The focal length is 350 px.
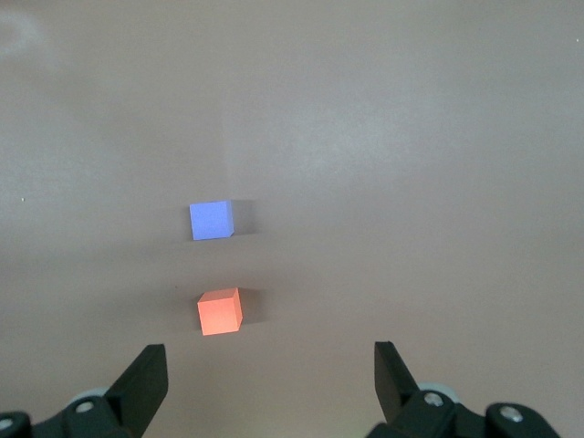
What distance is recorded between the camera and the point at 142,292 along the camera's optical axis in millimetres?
658

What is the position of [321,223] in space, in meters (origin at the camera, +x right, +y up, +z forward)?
(0.050, -0.005, 0.645)

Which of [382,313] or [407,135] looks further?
[382,313]

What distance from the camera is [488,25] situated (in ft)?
1.989

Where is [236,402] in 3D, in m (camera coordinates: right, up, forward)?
(-0.113, -0.357, 0.687)

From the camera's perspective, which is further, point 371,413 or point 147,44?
point 371,413

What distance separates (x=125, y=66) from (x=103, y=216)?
0.880 feet

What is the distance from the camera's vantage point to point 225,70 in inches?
24.00

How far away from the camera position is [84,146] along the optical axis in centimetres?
62.2

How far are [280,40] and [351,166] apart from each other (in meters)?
0.250

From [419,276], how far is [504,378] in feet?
0.898

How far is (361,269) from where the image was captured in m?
0.657

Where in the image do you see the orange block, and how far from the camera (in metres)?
(220, 311), 0.602 metres

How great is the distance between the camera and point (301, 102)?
618mm

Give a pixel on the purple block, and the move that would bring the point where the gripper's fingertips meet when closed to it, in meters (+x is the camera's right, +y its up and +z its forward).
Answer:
(211, 220), offset (-0.125, 0.060, 0.413)

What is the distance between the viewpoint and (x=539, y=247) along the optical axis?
2.152 feet

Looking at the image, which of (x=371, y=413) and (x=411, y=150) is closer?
(x=411, y=150)

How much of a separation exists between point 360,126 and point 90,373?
0.691 m

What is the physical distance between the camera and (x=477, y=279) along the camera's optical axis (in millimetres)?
662
